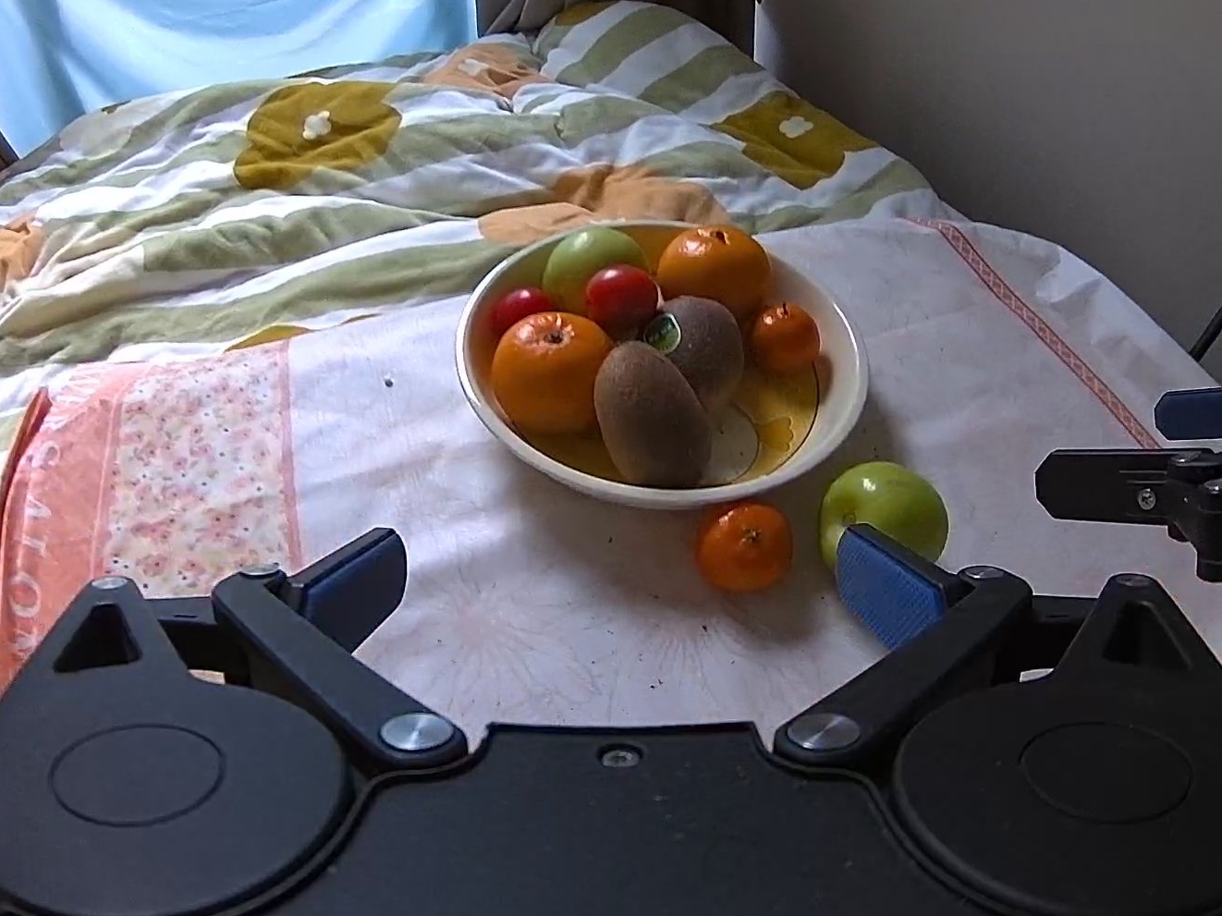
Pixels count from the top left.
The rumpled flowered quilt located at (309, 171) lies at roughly 33in from the camera.
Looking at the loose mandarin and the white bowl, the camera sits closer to the loose mandarin.
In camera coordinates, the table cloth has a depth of 10in.
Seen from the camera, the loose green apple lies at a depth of 10in.
